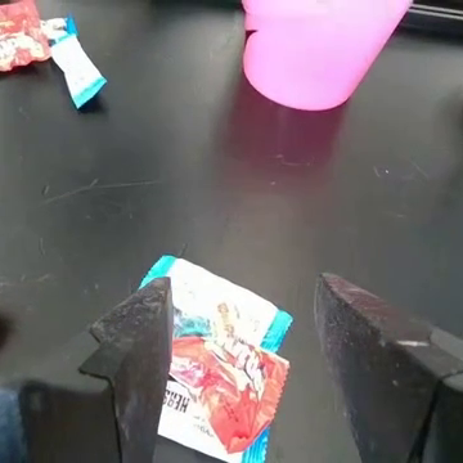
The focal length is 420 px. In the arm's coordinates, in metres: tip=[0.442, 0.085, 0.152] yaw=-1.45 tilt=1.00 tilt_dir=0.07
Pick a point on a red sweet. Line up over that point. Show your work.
Red sweet: pixel (233, 373)
Spot straight below the gripper: (199, 419)
Gap right in the image ≈ 0.015 m
Gap up in the image ≈ 0.018 m
Image right, in the arm's axes = (cos(yaw), sin(yaw)) = (cos(-1.45), sin(-1.45)) = (0.121, -0.993)
Image up, in the arm's axes = (-sin(yaw), cos(yaw)) = (0.993, 0.121)
Move = gap right × image right + gap up × image up = 0.015 × (0.121, -0.993) + 0.018 × (0.993, 0.121) = (0.020, -0.013) m
Target = tip + move = (0.442, 0.085) + (0.020, -0.013) = (0.462, 0.072) m
Distance to move = √(0.020² + (-0.013)²) = 0.024 m
Lined up before moving (within 0.02 m)? 0.024 ≥ 0.02, so no
